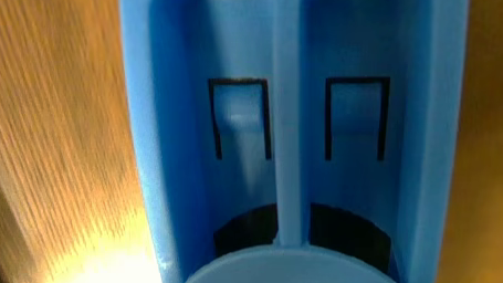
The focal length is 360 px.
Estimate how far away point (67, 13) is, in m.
0.11
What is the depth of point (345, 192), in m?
0.07
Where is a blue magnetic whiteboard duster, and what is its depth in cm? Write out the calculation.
Position in the image: (295, 83)
Opposite edges: (143, 189), (448, 189)
Apparent size = 448 − 143 = 305 px
Physical size ≈ 5.2 cm
Depth = focal length × physical size / apparent size = 360 × 5.2 / 305 = 6.1 cm
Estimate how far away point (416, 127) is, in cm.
6.2
